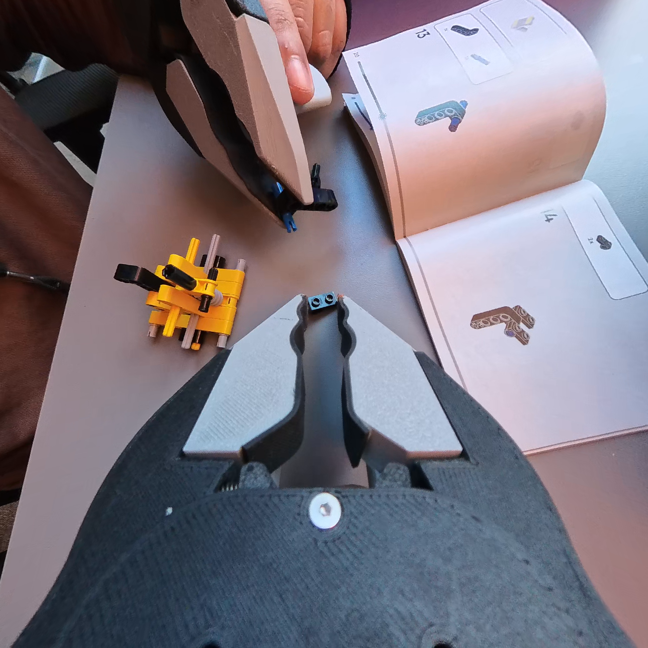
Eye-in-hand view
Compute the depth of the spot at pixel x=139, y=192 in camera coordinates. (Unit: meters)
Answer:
0.21 meters.
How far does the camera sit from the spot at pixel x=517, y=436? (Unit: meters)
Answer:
0.12 meters.
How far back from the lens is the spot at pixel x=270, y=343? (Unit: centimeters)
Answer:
10 centimeters.
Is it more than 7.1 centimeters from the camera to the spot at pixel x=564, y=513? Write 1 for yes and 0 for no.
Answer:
1
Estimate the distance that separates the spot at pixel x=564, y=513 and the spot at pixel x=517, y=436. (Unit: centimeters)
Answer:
3 centimeters.
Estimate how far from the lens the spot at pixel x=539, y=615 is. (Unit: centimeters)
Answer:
4 centimeters.
